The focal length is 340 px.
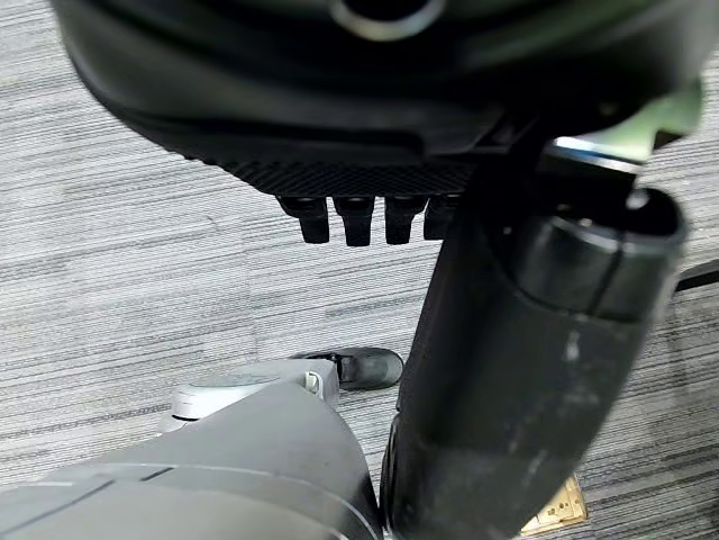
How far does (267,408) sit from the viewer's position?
0.16 m

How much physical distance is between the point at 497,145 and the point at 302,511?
81 millimetres

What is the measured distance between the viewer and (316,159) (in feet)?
0.21

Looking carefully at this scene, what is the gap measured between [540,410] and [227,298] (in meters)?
0.60

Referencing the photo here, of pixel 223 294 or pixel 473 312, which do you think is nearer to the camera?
pixel 473 312

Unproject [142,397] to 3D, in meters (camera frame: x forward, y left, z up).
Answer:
(0.553, 0.378, -0.183)

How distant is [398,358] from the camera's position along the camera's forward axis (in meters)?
0.54

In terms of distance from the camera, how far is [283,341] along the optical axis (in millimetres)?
572

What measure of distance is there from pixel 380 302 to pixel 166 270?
1.234 feet

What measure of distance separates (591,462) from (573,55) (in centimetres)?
67.1

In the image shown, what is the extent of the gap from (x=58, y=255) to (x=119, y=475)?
71.8 centimetres

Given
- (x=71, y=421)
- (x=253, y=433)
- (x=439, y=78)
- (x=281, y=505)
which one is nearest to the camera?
(x=439, y=78)

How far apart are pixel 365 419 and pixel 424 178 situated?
1.747 feet

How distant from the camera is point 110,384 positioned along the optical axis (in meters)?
0.56

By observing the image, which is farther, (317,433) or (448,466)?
(317,433)

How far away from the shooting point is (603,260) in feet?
0.14

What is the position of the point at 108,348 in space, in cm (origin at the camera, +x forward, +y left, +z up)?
(56.6, 44.4, -10.5)

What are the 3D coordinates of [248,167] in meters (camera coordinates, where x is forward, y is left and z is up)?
(0.071, 0.027, 0.025)

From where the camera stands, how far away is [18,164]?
0.62m

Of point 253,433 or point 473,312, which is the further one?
point 253,433

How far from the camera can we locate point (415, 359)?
0.07m

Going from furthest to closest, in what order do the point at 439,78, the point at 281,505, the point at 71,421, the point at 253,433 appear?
the point at 71,421 > the point at 253,433 > the point at 281,505 > the point at 439,78

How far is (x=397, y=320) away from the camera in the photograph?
1.911 feet
